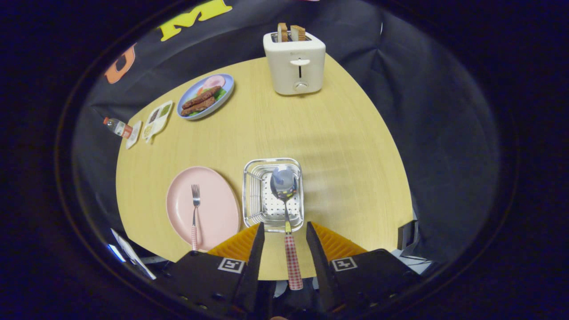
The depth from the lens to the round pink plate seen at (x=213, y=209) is 24.5 centimeters.
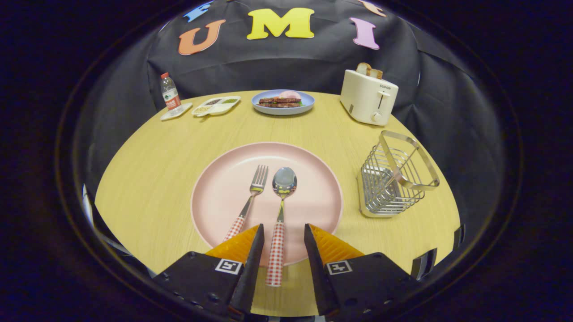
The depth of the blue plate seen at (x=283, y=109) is 33.9 centimeters.
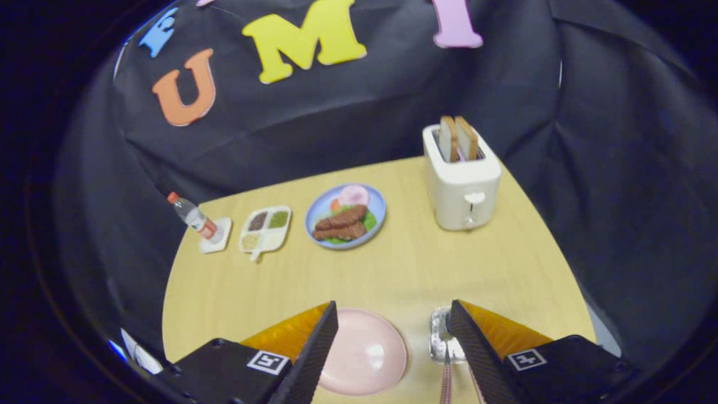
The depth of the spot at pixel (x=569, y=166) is 62.0 centimeters.
